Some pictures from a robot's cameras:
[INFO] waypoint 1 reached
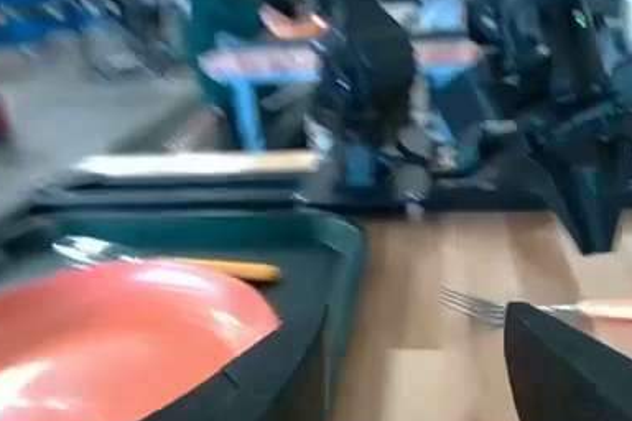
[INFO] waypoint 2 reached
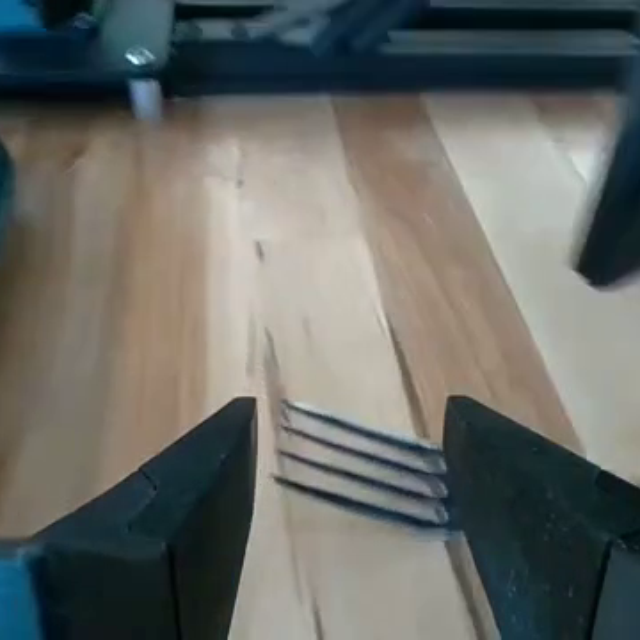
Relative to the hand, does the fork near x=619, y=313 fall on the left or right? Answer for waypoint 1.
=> right
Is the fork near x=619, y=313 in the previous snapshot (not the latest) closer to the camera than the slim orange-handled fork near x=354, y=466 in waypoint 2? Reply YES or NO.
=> NO
